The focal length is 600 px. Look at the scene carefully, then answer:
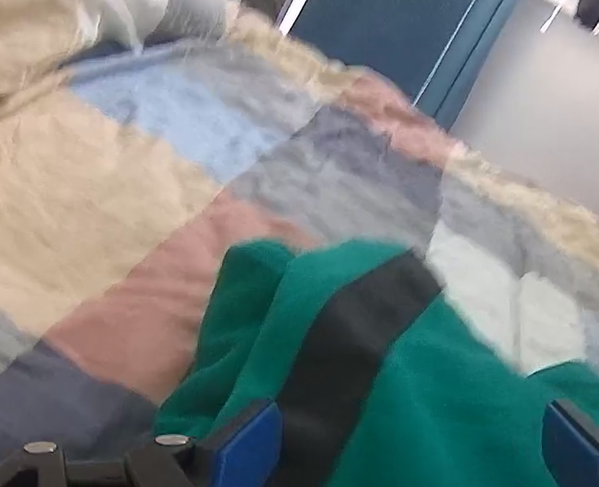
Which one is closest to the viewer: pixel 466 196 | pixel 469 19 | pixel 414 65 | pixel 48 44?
pixel 48 44

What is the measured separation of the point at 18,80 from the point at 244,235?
224mm

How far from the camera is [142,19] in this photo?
585 millimetres

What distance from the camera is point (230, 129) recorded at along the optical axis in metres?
0.61

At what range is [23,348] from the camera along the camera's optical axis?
0.906 ft

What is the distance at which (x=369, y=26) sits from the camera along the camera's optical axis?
1.45m

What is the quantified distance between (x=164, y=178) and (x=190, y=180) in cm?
2.6

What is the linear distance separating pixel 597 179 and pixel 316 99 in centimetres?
212.4

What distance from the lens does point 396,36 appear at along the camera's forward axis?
1.44m

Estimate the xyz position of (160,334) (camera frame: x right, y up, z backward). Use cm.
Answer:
(-7.7, -4.9, -32.4)

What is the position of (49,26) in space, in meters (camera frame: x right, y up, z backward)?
(-0.211, 0.176, -0.444)

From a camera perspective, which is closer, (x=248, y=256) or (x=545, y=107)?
(x=248, y=256)

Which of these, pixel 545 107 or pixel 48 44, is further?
pixel 545 107

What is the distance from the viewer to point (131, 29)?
0.58 m

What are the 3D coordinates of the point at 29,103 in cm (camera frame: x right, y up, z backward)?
(-22.7, 11.5, -45.6)

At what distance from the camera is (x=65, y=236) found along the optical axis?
36.8 cm

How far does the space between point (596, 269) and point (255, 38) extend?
0.58 meters

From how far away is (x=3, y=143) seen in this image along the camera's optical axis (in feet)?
1.30

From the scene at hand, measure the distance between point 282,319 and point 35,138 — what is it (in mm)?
285

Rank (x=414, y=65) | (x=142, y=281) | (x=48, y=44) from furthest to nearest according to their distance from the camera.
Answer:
(x=414, y=65), (x=48, y=44), (x=142, y=281)

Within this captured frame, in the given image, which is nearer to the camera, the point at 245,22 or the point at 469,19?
the point at 245,22

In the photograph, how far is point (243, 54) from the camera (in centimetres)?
80.1

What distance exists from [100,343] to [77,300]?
0.130 ft
